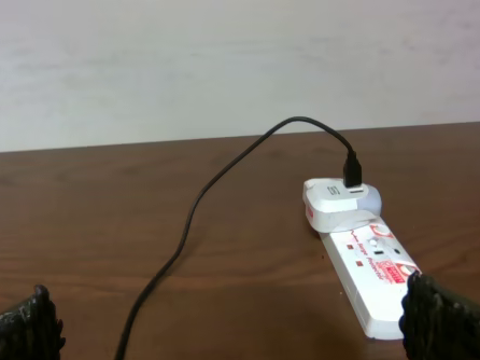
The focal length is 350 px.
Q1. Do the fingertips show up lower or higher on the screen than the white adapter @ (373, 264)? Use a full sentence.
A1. In the picture, the fingertips appear lower than the white adapter @ (373, 264).

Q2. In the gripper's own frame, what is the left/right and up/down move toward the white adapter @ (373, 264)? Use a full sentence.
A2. It's 131 mm to the right and 111 mm down in the gripper's frame.

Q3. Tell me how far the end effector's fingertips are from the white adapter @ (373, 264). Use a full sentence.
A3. The straight-line distance between the gripper tips and the white adapter @ (373, 264) is 247 mm.

